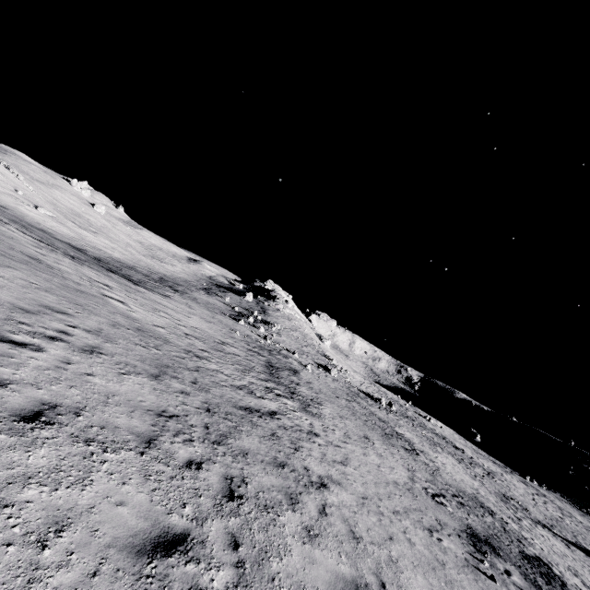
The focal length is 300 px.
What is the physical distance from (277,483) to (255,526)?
2425 mm

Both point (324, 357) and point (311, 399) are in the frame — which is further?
point (324, 357)

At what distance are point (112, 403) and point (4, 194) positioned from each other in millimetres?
50234

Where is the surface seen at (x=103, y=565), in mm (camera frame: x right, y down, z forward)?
(-2306, 3262, 3557)

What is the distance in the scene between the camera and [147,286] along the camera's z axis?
38125 mm

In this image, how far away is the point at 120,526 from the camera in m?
4.16

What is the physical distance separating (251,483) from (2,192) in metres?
53.6

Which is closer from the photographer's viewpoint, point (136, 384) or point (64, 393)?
point (64, 393)

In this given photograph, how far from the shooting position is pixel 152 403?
830cm

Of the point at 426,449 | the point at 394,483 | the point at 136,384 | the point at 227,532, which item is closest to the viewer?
the point at 227,532

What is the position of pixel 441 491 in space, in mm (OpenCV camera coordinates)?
(9635, 12979, 19453)

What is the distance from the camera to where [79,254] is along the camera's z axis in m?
28.1

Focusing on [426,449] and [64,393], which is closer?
[64,393]

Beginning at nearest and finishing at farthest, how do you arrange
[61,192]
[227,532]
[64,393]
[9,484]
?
[9,484], [227,532], [64,393], [61,192]

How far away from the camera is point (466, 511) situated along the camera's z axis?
59.9 ft

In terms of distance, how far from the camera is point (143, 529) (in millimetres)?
4359

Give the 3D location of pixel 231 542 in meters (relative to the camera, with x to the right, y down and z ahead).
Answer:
(-1.13, 4.41, 5.26)

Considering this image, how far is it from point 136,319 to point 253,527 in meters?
13.2

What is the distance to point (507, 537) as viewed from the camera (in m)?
17.7

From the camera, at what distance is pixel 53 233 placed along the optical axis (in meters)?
37.1

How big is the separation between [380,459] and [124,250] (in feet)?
226

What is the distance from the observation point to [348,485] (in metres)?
11.6

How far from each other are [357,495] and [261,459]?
4.59 meters
